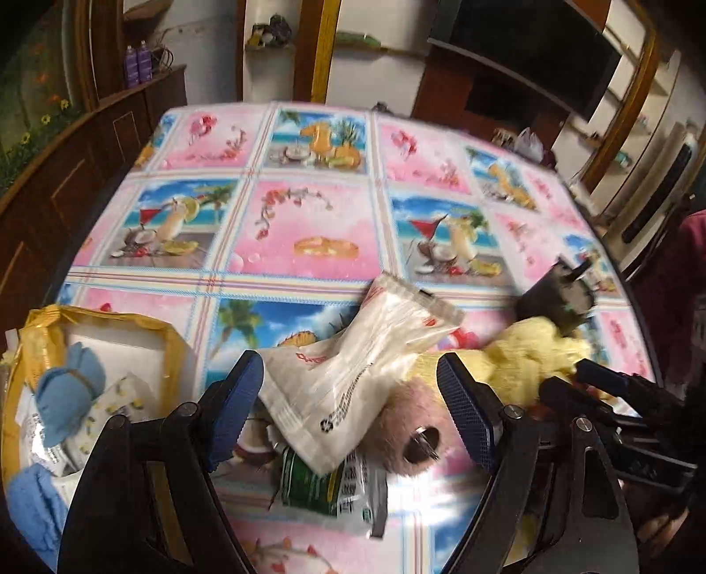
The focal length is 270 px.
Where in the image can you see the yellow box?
(101, 352)

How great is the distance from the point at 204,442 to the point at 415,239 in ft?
0.761

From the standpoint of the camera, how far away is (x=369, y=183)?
0.288m

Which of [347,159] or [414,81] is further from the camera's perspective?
[414,81]

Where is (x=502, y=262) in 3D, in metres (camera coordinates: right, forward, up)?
(0.161, 0.255, 0.028)

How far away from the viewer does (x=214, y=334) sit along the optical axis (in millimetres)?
169

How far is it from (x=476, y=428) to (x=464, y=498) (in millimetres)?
114

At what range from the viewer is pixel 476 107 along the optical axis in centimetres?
117.4

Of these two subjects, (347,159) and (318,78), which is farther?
(318,78)

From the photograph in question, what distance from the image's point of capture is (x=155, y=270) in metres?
0.186

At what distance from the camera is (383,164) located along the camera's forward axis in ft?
1.024

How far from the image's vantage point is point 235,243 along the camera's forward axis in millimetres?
214

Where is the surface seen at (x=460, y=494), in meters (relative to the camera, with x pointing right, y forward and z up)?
(0.073, 0.130, -0.135)

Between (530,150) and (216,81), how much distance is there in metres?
1.805

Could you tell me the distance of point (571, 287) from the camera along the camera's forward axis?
0.173 m

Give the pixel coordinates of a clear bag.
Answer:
(366,352)

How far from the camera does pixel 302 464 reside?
116 millimetres

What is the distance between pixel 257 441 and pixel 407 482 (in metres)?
0.095

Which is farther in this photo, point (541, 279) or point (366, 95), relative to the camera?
point (366, 95)
